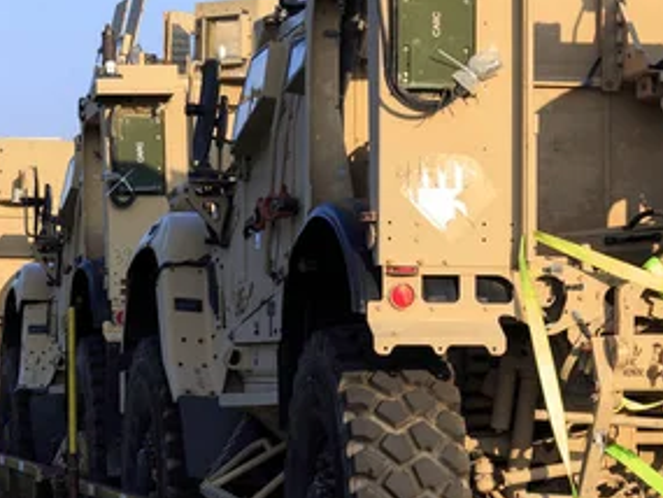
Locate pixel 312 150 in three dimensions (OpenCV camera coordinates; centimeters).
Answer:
(-7, -40, 812)

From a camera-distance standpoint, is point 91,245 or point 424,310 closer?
point 424,310

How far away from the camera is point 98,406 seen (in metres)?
12.4

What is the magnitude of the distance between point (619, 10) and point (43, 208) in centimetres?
878

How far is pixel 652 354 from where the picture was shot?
641 centimetres

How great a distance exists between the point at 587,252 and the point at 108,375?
6436mm

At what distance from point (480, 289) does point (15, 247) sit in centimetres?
1515

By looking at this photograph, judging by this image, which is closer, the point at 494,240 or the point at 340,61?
the point at 494,240

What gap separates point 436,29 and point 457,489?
149cm

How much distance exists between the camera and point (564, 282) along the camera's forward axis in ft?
21.0

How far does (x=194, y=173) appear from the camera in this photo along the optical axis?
9.99m

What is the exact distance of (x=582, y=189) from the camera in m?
7.26

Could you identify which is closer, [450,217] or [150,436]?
[450,217]

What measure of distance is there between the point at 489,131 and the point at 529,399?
0.99 meters

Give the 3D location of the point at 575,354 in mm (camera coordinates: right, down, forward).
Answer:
(773, 335, 6422)

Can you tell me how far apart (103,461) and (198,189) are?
2784mm

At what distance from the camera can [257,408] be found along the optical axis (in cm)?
935

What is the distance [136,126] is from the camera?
12.8m

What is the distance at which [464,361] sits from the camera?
7100mm

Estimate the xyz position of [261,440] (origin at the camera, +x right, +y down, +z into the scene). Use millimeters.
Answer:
(-326, 896, 9440)

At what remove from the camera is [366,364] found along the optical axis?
6.92 meters

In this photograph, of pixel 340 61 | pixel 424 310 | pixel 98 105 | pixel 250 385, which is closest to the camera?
pixel 424 310

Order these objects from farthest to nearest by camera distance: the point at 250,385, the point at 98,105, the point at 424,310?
1. the point at 98,105
2. the point at 250,385
3. the point at 424,310
